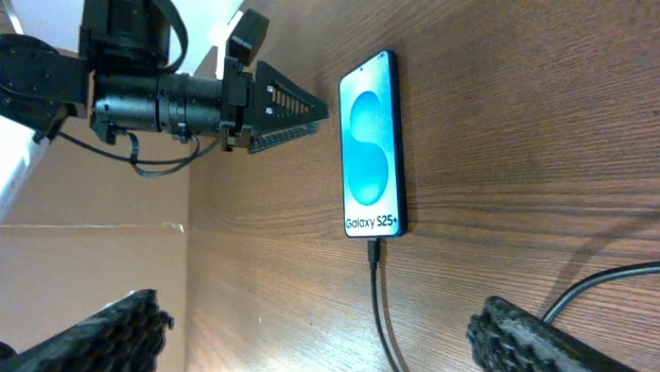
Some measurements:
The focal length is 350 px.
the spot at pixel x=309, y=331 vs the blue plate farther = blue plate not visible
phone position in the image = x=369, y=142
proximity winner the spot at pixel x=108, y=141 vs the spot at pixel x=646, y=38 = the spot at pixel x=646, y=38
